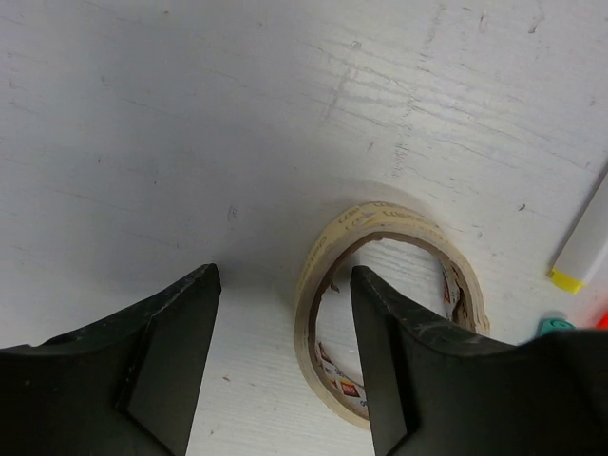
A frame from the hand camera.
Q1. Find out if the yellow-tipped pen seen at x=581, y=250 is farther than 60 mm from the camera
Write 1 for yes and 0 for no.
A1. 1

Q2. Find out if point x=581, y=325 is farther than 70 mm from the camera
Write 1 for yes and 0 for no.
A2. 1

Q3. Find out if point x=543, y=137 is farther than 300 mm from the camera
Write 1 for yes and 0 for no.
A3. 0

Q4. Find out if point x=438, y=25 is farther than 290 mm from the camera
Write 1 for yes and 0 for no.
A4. 0

